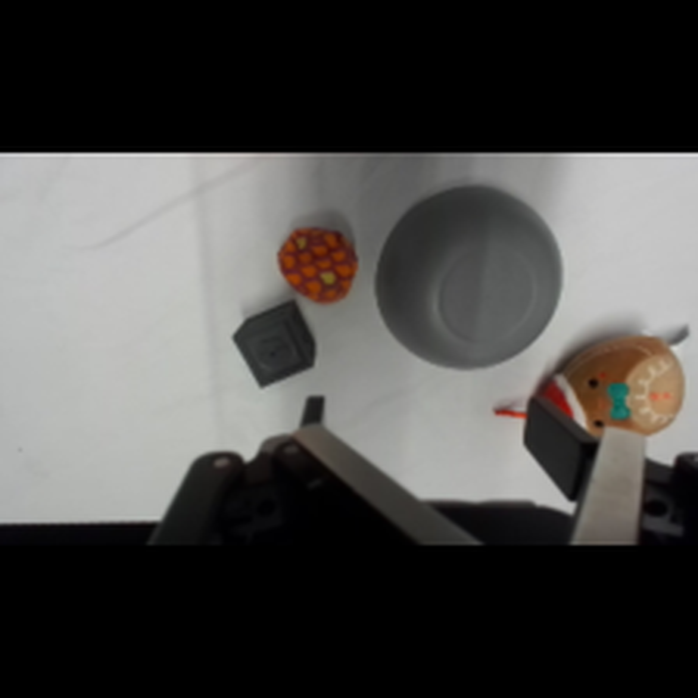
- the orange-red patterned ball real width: 64 mm
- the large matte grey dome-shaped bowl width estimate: 155 mm
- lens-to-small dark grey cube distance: 339 mm
